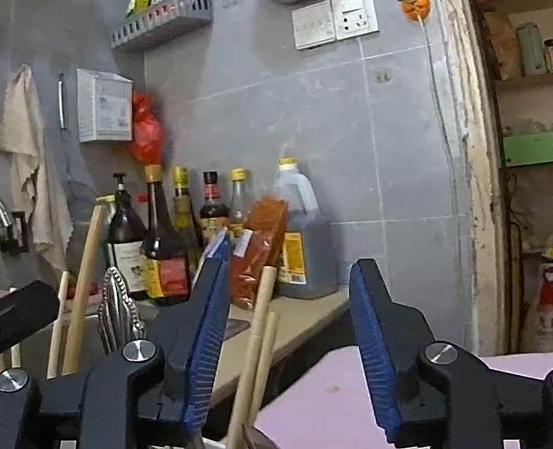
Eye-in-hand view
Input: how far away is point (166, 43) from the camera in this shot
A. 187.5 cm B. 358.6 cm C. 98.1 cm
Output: C. 98.1 cm
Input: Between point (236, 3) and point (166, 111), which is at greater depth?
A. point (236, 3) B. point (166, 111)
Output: B. point (166, 111)
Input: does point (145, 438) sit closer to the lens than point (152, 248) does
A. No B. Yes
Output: B. Yes
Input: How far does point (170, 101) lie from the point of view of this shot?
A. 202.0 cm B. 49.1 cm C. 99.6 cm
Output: C. 99.6 cm
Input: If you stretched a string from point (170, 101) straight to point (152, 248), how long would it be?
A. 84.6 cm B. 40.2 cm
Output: B. 40.2 cm
